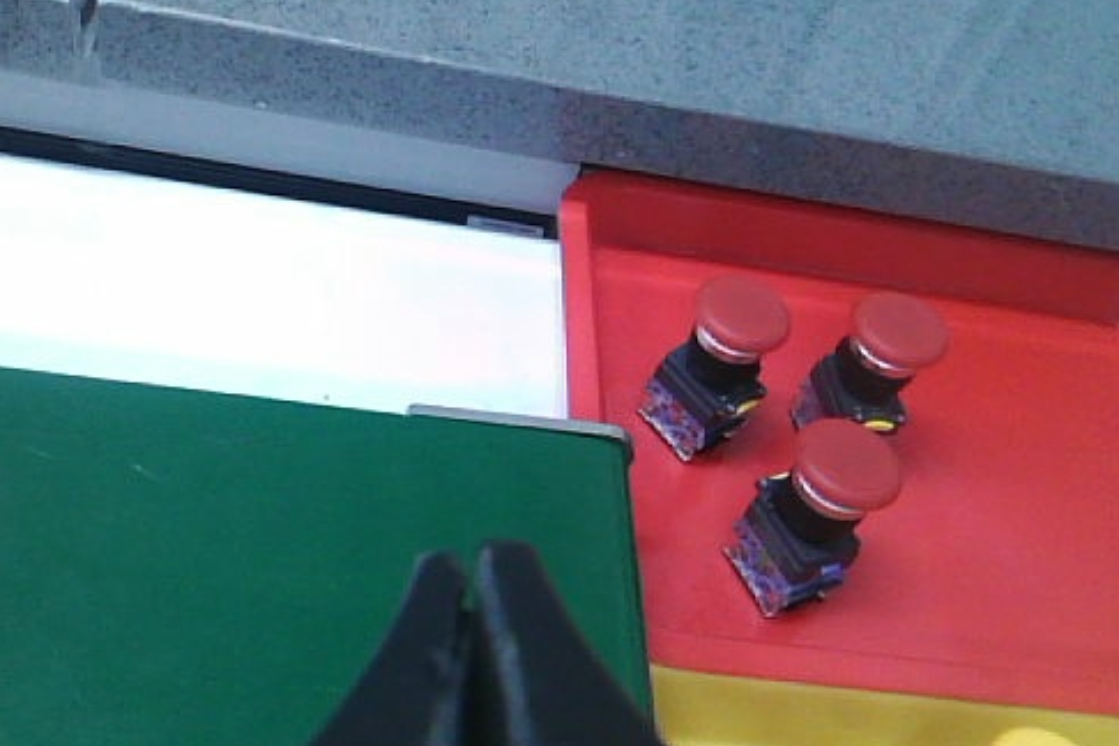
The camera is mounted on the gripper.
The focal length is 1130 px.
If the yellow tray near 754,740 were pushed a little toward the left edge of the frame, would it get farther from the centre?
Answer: no
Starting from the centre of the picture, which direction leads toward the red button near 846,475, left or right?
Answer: right
